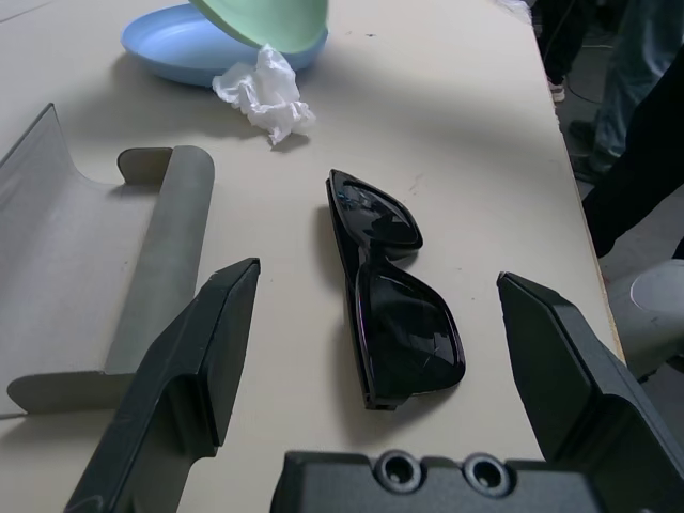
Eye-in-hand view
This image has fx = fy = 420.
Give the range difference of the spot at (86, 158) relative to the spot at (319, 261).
2.3 in
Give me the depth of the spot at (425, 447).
6.8 in
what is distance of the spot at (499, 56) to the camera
18.7 in
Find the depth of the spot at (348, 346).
8.1 in
